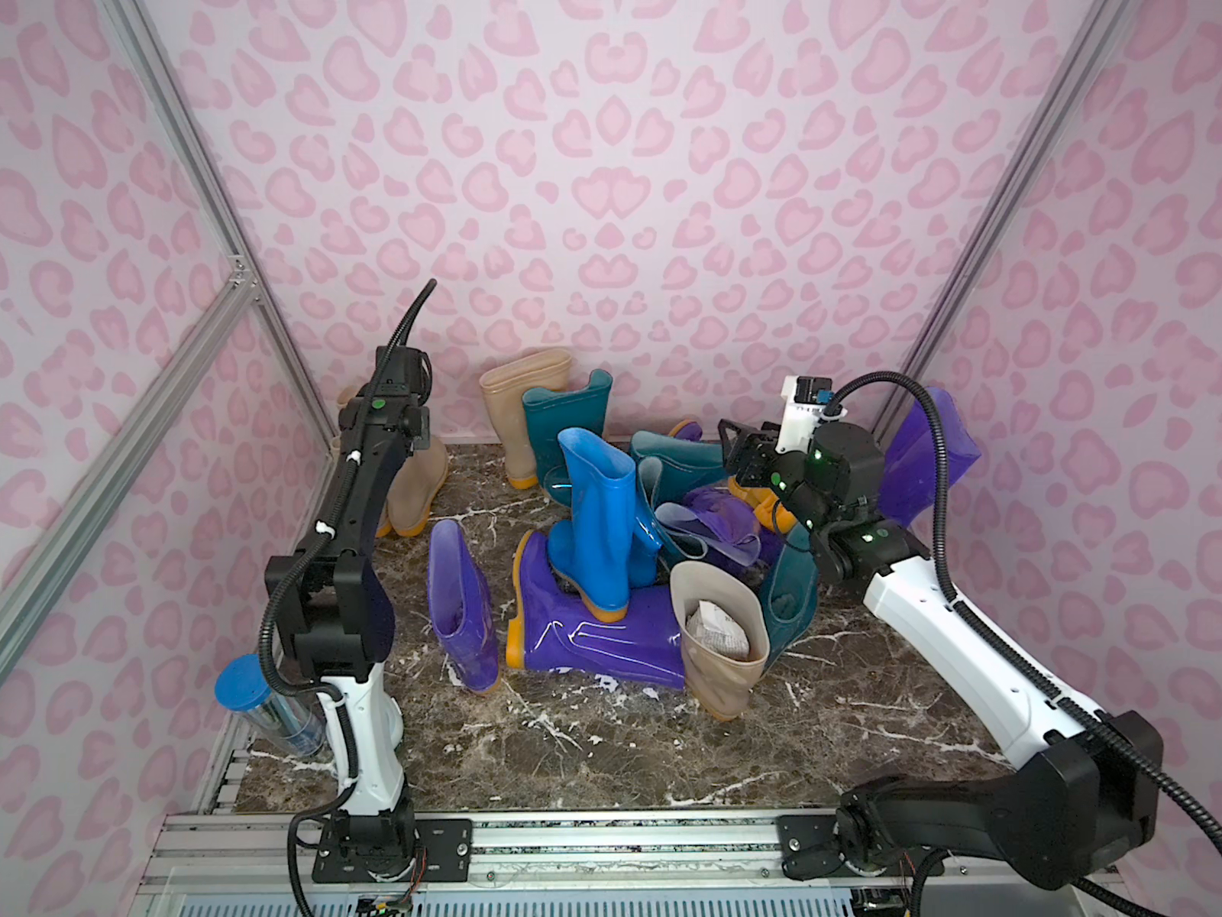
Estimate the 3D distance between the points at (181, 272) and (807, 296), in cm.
100.3
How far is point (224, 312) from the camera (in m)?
0.87
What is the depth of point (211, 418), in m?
0.89
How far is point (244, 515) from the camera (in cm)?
98.1
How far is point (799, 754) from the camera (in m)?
0.83
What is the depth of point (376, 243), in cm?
94.5
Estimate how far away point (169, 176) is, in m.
0.80
